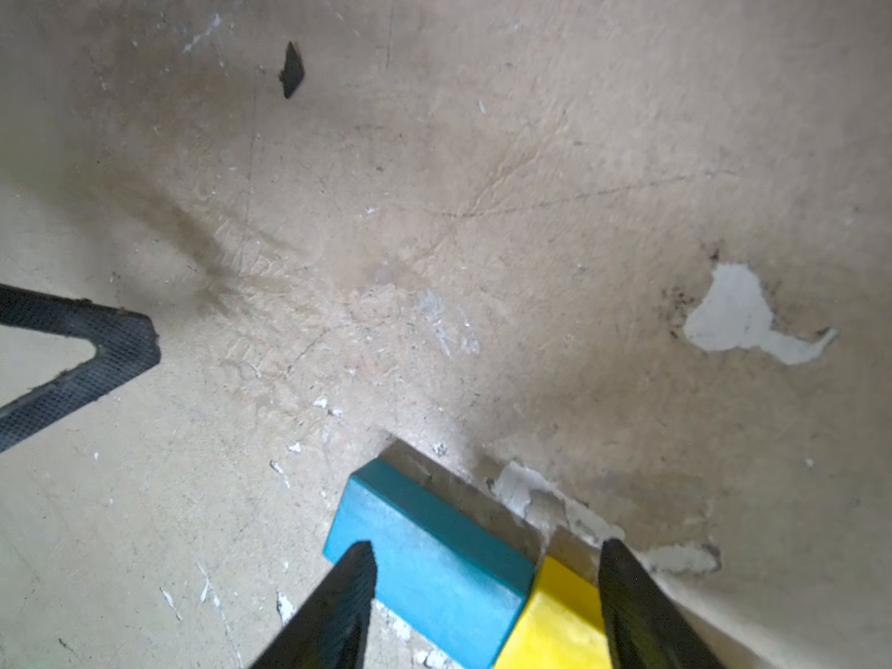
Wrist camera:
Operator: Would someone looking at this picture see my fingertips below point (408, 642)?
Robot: no
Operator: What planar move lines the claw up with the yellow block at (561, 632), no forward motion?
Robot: right 2 cm; down 2 cm
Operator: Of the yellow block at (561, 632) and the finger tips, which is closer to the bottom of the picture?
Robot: the yellow block at (561, 632)
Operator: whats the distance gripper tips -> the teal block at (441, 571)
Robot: around 2 cm
